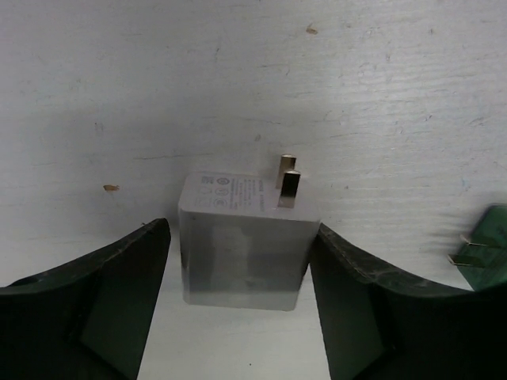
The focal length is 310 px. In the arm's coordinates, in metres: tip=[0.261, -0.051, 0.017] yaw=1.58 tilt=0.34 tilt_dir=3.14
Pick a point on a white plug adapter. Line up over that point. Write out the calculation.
White plug adapter: at (245, 245)
Going straight down, the gripper lands at: (236, 227)
Error right in the image: about 0.005 m
Error up in the image: about 0.013 m, after correcting for the viewing angle (in raw pixels, the point is below the landing spot)
Image right, in the arm's axes = (cos(yaw), sin(yaw)) = (cos(1.58), sin(1.58)) = (-0.009, 1.000)
Image up, in the arm's axes = (-sin(yaw), cos(yaw)) = (-1.000, -0.009)
Move = error right * image right + error up * image up = 0.005 * (-0.009, 1.000) + 0.013 * (-1.000, -0.009) = (-0.013, 0.005) m
Goal = tip + move = (0.261, -0.051) + (-0.013, 0.005) = (0.248, -0.046) m
Distance to move = sqrt((-0.013)^2 + 0.005^2) = 0.014 m
Lined up already (within 0.02 m)? 0.014 < 0.02, so yes
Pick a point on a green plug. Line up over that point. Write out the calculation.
Green plug: at (485, 249)
Going straight down, the gripper lands at: (236, 227)
Error right in the image: about 0.117 m
Error up in the image: about -0.005 m
Image right, in the arm's axes = (cos(yaw), sin(yaw)) = (cos(1.58), sin(1.58)) = (-0.009, 1.000)
Image up, in the arm's axes = (-sin(yaw), cos(yaw)) = (-1.000, -0.009)
Move = error right * image right + error up * image up = 0.117 * (-0.009, 1.000) + (-0.005) * (-1.000, -0.009) = (0.004, 0.117) m
Goal = tip + move = (0.261, -0.051) + (0.004, 0.117) = (0.265, 0.066) m
Distance to move = sqrt(0.004^2 + 0.117^2) = 0.117 m
Lined up already (within 0.02 m)? 0.117 >= 0.02, so no
